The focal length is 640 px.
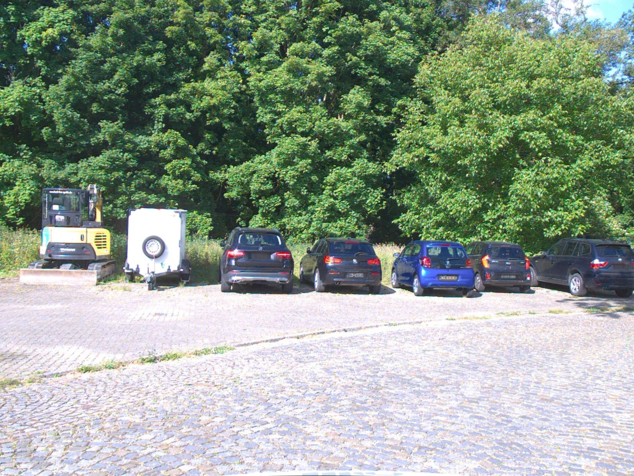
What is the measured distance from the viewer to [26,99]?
25.8 metres

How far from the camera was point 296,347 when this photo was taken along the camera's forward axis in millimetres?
8971

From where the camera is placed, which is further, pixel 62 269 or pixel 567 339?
pixel 62 269

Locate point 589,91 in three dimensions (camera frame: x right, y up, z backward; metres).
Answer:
(11.33, 5.78, -26.51)

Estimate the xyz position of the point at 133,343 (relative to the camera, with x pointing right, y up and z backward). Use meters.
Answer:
(-2.62, -1.43, -9.14)

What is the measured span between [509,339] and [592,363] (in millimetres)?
1961

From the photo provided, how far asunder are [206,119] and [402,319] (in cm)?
2104

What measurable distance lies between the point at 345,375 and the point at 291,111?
23.7 m

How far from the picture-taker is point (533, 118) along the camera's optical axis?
25.1m

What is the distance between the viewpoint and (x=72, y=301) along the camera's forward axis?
45.6ft

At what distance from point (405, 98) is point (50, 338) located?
25.8 meters

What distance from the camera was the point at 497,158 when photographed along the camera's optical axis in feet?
95.4

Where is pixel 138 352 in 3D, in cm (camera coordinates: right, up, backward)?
(-233, -143, -837)

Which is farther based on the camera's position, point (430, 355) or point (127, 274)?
point (127, 274)

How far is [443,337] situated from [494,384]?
322cm

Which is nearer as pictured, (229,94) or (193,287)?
(193,287)

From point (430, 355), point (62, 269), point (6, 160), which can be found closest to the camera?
point (430, 355)

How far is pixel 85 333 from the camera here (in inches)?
386

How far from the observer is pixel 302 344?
30.6ft

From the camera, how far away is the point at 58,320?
11.1 metres

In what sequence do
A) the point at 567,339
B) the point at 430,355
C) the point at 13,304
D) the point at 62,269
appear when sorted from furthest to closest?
the point at 62,269
the point at 13,304
the point at 567,339
the point at 430,355

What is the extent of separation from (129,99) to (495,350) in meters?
25.9

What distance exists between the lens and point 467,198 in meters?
27.1
